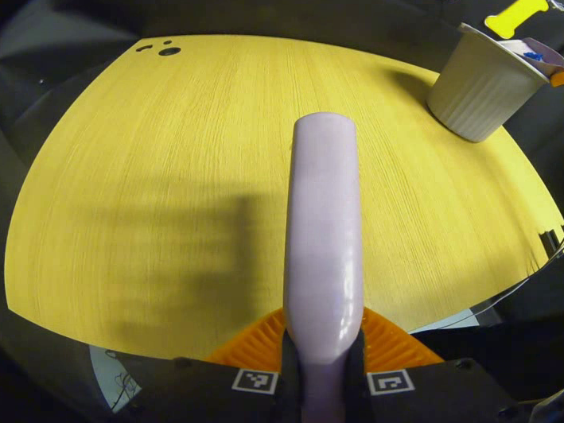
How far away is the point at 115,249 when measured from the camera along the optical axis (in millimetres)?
225

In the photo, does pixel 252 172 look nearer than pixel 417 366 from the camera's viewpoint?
No

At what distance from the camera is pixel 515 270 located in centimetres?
26.5

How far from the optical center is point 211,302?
0.216 meters

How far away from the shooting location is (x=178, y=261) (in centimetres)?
23.1

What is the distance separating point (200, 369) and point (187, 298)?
0.517 ft

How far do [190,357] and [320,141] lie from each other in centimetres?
22.7

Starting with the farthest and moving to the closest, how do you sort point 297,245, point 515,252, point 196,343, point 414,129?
point 414,129 → point 515,252 → point 196,343 → point 297,245

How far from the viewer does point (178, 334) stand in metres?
0.195

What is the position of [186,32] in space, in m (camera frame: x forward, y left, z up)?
(0.485, 0.284, 0.525)

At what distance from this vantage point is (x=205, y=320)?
207 mm

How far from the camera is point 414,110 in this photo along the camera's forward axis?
429 mm

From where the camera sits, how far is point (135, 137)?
0.985 ft

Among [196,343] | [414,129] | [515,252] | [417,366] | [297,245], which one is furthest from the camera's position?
[414,129]

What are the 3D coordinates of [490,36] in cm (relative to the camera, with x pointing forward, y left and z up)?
(35.9, -56.8, 56.1)

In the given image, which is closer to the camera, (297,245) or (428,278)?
(297,245)

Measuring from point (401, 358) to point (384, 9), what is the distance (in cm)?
71.7

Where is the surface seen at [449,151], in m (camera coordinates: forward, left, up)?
(0.378, -0.301, 0.122)

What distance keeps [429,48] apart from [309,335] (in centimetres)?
80.3

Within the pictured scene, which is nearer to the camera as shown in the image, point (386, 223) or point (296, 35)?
point (386, 223)

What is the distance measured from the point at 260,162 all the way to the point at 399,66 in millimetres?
577

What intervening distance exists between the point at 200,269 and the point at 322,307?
16.1 centimetres

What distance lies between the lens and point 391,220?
28.6cm
